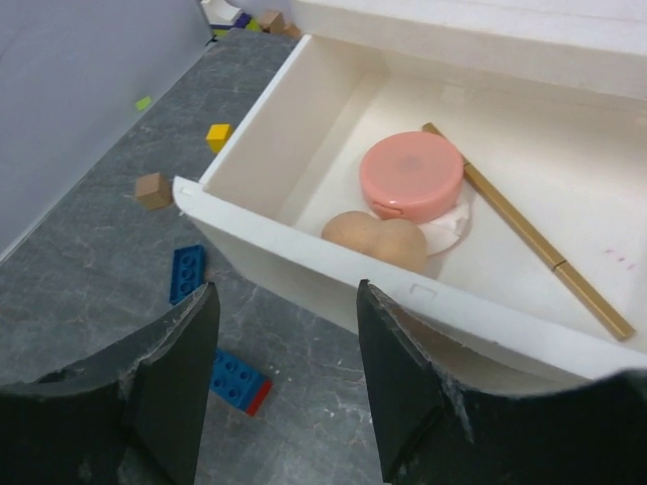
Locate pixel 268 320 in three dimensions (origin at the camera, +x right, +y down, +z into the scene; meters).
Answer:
(-0.053, 0.074, 0.412)

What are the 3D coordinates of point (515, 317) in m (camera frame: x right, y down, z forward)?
(0.063, 0.025, 0.150)

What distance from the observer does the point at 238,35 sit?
681 mm

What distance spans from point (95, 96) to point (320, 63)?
51.7 cm

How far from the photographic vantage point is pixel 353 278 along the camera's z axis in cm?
16.8

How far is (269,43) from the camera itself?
25.58 inches

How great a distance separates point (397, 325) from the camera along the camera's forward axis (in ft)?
0.34

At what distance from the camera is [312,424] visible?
1.165ft

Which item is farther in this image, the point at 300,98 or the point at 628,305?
the point at 300,98

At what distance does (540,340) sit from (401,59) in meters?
0.19

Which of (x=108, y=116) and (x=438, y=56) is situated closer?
(x=438, y=56)

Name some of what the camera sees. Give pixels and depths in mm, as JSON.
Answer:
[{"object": "round pink disc", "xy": [411, 175], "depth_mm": 233}, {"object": "thin tan stick", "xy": [528, 232], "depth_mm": 222}]

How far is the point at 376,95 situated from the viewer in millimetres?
290

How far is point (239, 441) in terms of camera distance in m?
0.36

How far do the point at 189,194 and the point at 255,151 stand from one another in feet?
0.15

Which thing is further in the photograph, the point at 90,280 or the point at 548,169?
the point at 90,280

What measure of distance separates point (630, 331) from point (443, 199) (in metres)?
0.10

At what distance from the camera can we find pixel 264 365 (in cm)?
38.9
